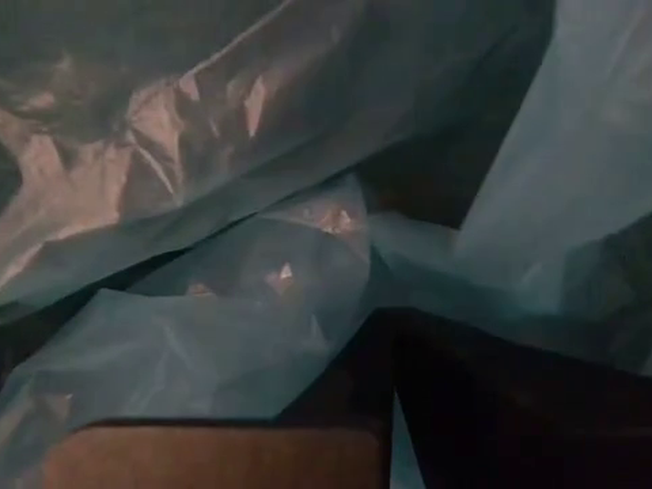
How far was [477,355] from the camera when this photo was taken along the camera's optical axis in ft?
0.24

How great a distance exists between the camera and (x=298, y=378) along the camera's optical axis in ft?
0.36

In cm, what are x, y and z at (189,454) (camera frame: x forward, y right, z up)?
(3.6, -1.1, -1.7)

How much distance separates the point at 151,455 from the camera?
0.04 metres

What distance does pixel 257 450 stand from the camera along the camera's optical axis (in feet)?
0.11

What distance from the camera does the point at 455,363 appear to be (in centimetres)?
7.2

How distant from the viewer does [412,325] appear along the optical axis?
92 mm

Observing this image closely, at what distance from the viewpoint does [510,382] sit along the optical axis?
6.2 centimetres

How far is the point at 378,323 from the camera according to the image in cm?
9.4

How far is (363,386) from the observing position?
0.07m
